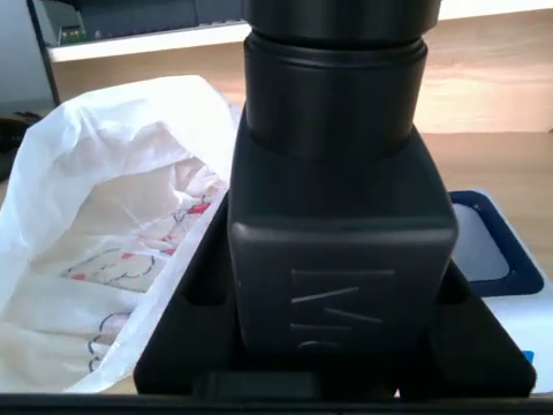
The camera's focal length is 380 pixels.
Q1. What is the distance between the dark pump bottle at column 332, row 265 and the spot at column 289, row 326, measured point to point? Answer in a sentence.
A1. distance from the dark pump bottle at column 332, row 265 to the spot at column 289, row 326 is roughly 1.7 cm

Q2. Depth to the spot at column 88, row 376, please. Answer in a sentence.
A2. The spot at column 88, row 376 has a depth from the camera of 23.4 cm.

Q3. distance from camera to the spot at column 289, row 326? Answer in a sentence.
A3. The spot at column 289, row 326 has a depth from the camera of 6.8 cm.

